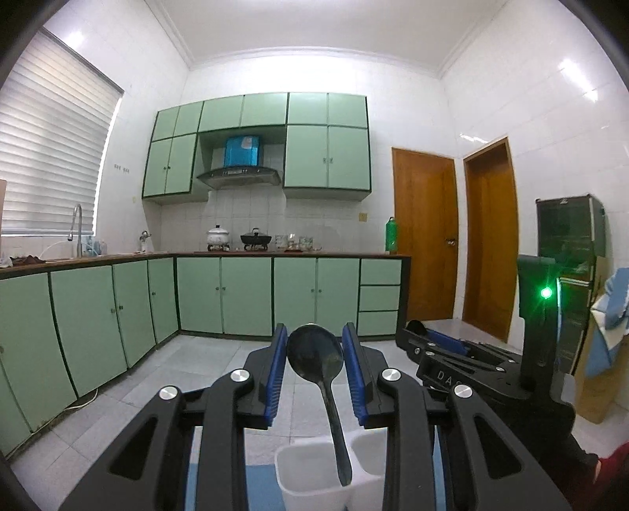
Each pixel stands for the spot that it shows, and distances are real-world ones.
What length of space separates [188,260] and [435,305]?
105.05 inches

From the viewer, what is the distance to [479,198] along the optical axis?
2260 mm

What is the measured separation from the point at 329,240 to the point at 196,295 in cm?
140.1

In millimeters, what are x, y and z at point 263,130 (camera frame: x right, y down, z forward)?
(-471, -1311, 1998)

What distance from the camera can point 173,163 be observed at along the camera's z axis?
1926 millimetres

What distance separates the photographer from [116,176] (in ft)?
4.92

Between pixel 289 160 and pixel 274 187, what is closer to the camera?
pixel 289 160

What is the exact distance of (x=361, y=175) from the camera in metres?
2.00

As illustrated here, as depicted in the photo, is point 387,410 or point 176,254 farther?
point 176,254

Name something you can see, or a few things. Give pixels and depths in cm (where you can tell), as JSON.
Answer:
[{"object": "sink tap", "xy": [80, 230]}, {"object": "white utensil holder", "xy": [292, 475]}, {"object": "black plastic spoon", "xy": [319, 367], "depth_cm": 11.2}]

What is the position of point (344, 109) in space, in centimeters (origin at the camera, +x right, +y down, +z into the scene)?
(29.9, -150.7, 192.5)

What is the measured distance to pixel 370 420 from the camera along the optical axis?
0.213 feet

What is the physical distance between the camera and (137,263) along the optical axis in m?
1.35

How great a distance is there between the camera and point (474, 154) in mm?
2061

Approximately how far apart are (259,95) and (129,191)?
156.9cm

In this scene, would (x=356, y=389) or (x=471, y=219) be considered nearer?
(x=356, y=389)

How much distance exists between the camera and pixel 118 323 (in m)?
1.11

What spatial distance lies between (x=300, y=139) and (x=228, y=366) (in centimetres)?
195.2
